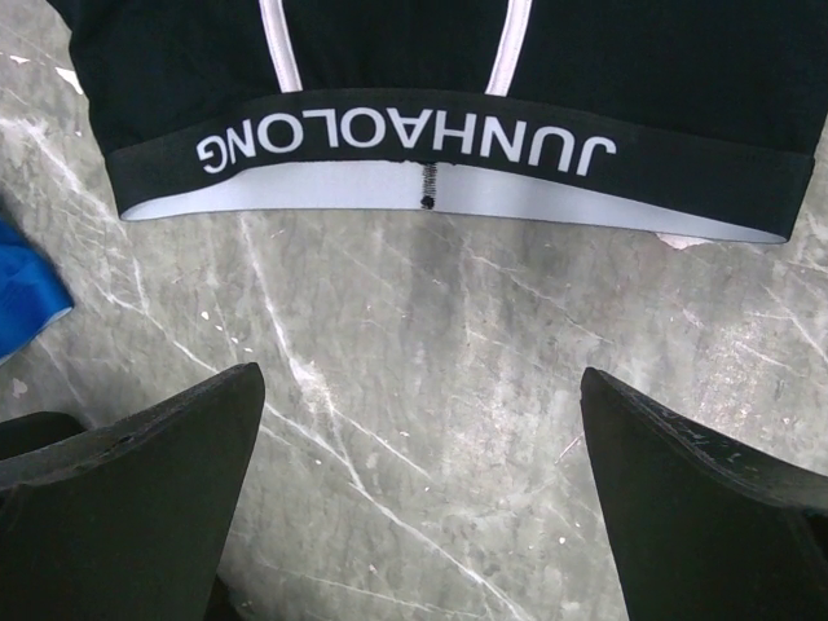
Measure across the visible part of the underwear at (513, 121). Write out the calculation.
Actual size ~ 32.9 cm
Edges: (91, 121), (823, 121)
Size in the image = 823 - 91 = 732 px
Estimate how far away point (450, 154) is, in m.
0.24
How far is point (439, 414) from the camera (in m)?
0.27
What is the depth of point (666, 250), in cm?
23.3
